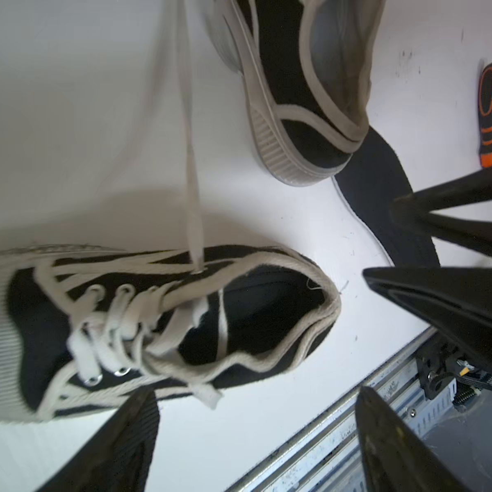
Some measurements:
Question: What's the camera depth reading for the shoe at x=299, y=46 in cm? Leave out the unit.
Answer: 15.2

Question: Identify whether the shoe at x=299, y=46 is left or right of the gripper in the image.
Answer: right

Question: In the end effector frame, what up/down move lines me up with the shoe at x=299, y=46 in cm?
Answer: 11.1 up

